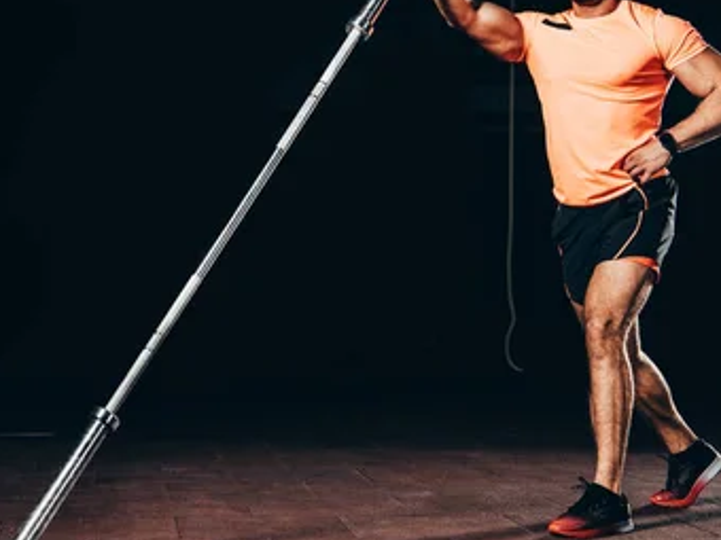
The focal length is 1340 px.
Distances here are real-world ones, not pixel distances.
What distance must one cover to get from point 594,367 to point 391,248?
6308 millimetres

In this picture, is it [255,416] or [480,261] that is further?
[480,261]

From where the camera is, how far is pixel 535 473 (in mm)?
4786

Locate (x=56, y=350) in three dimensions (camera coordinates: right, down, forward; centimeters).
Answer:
(-219, 58, 957)

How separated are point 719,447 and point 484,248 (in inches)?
178

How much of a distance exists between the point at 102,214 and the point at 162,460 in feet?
16.6

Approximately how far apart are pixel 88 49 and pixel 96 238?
138 cm

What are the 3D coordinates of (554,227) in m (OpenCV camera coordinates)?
(0.57, -0.13, 4.04)

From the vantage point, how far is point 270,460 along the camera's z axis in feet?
16.4

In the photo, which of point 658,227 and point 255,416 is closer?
point 658,227

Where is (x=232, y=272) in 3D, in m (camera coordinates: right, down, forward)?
(-0.94, 0.02, 9.84)

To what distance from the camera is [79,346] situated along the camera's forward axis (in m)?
9.64

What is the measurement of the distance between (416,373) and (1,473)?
5232 millimetres

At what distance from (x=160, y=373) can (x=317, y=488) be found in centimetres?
481

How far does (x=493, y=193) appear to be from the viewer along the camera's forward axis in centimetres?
1015

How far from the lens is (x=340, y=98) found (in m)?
9.86

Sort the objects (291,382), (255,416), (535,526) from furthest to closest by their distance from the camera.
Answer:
(291,382) > (255,416) > (535,526)

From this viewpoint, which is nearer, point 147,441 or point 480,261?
point 147,441

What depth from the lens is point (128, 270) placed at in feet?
32.2

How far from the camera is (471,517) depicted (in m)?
3.83

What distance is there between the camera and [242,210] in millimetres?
2938

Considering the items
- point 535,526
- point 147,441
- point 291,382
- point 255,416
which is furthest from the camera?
point 291,382

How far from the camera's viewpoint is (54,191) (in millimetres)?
9649
